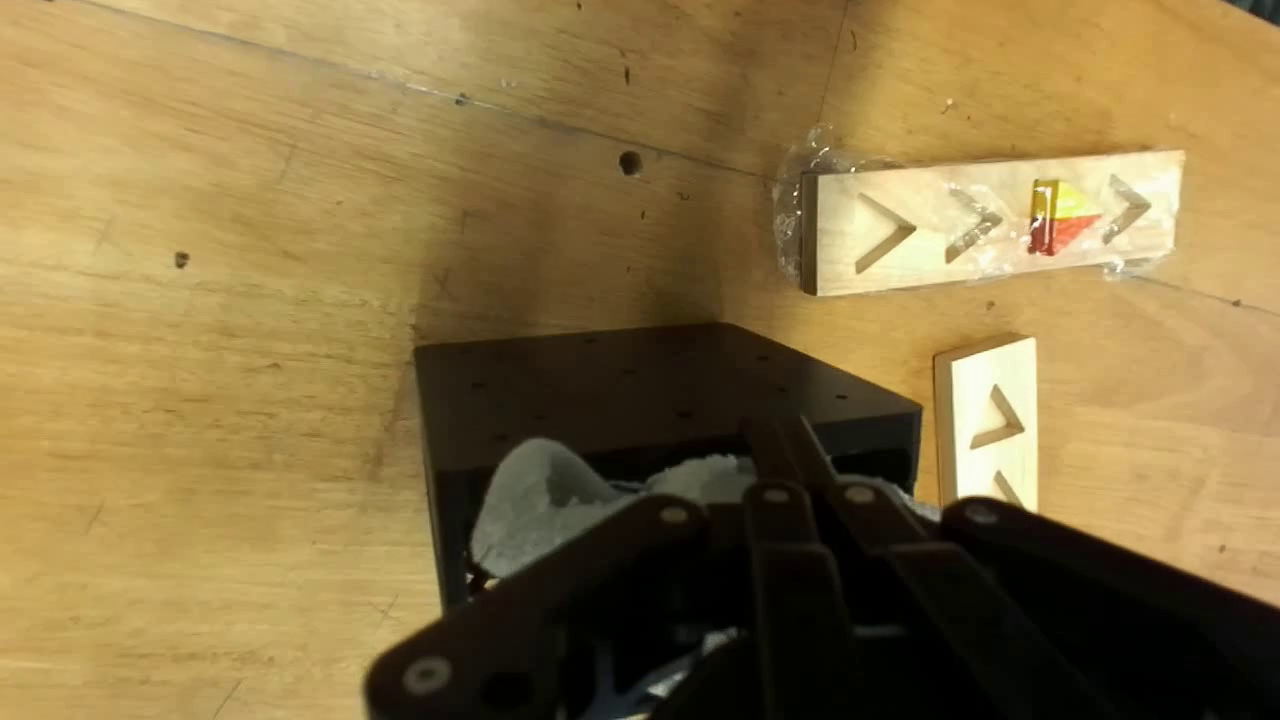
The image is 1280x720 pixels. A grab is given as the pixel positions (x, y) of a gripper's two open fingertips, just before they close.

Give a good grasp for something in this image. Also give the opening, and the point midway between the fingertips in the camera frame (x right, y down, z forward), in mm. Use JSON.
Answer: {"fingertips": [[914, 437], [1043, 403]], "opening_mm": 84, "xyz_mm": [178, 29, 387]}

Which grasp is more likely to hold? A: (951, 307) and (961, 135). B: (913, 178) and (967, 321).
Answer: A

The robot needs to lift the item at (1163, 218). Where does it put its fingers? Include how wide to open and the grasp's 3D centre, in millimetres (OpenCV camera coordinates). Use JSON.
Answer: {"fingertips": [[979, 304], [998, 137]], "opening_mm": 79, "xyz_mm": [167, -68, 354]}

